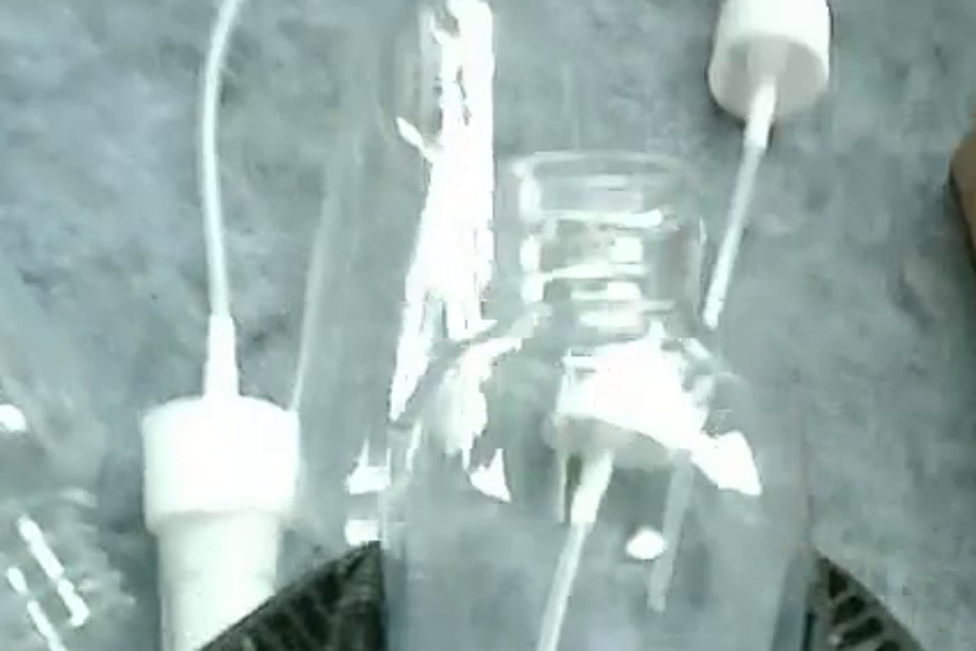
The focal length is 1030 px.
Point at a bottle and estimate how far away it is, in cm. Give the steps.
Position in the image: (595, 537)
Edges: (383, 539), (804, 539)
Size in the image = 804 − 383 = 421 px
Physical size ≈ 4.6 cm
Depth = focal length × physical size ÷ size in the image = 1030 × 4.6 ÷ 421 = 11.3 cm
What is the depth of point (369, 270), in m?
0.194
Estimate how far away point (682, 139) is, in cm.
21.9
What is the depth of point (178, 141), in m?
0.199
